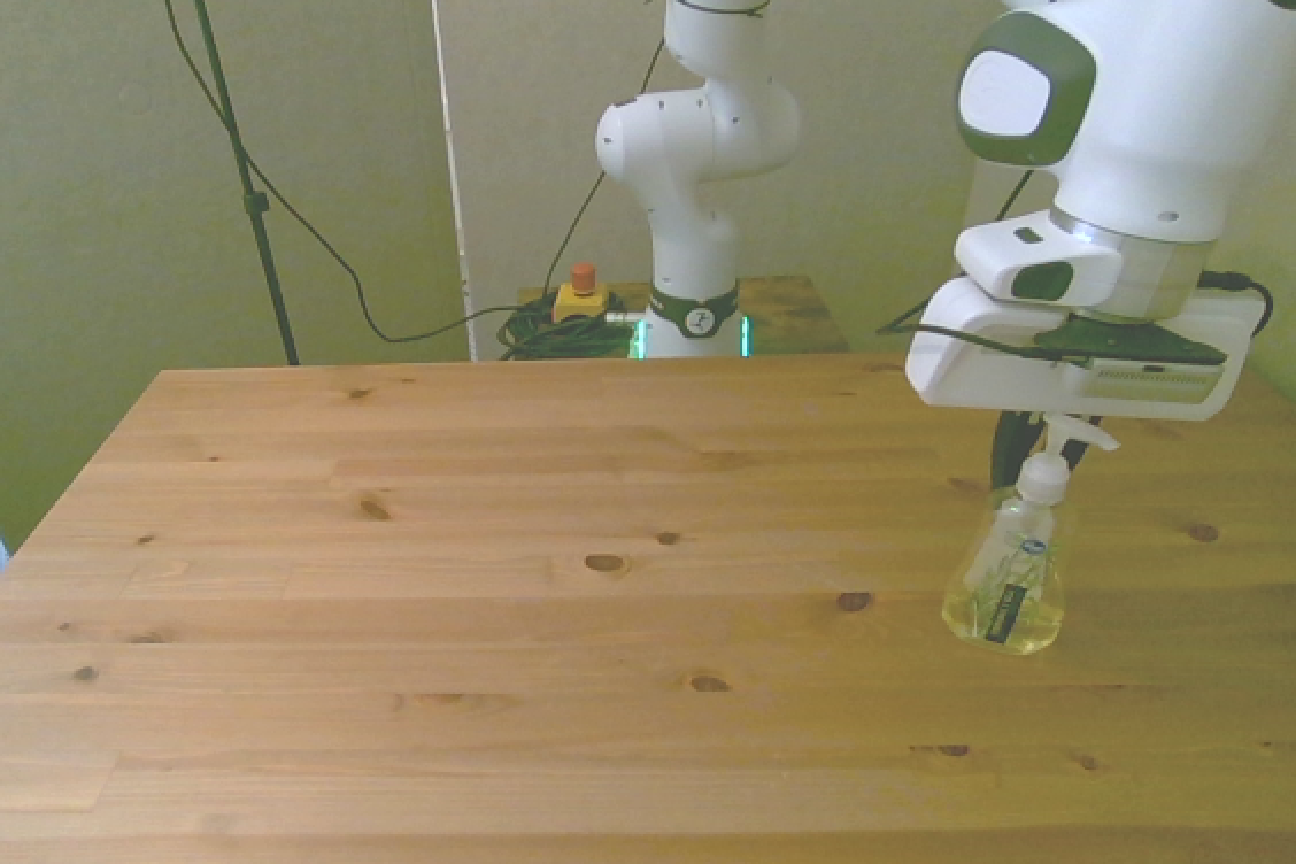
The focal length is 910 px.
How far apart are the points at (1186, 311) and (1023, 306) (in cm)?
10.3
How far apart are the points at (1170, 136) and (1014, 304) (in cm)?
11.0
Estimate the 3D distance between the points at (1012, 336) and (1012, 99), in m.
0.138
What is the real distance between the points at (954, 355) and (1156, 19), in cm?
19.7
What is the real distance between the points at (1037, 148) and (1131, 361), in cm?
14.5
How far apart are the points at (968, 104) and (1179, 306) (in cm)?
17.1
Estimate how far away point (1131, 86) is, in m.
0.475
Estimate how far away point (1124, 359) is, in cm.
55.4
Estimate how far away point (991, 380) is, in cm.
56.1
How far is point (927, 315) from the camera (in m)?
0.568
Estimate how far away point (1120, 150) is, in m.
0.486
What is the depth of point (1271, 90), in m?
0.450
